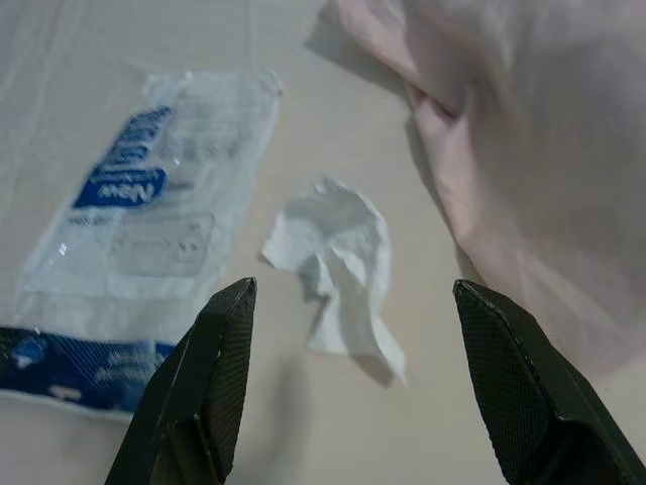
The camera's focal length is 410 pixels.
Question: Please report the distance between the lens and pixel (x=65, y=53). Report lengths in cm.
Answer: 50.6 cm

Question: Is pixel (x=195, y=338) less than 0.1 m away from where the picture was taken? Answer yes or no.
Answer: yes

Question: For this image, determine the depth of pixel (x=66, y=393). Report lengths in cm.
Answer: 26.1 cm

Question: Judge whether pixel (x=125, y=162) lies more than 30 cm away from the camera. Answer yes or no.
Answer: yes

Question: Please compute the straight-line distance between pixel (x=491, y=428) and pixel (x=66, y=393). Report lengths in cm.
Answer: 27.0 cm

